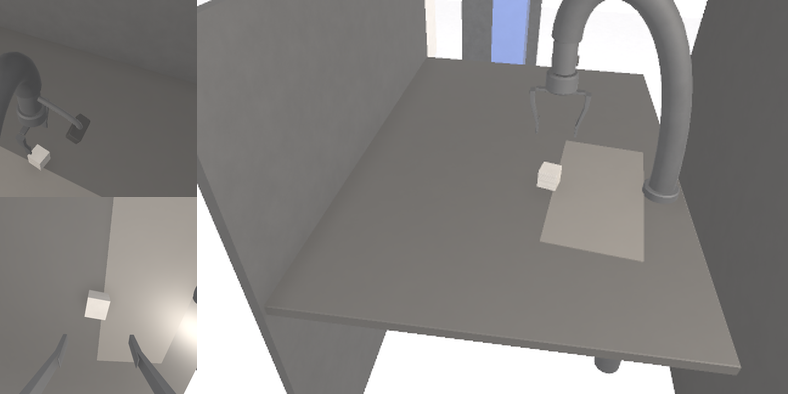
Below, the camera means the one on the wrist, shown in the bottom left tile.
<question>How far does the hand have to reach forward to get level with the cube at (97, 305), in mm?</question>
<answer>98 millimeters.</answer>
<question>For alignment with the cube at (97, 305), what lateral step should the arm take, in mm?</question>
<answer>Left 2 millimeters.</answer>
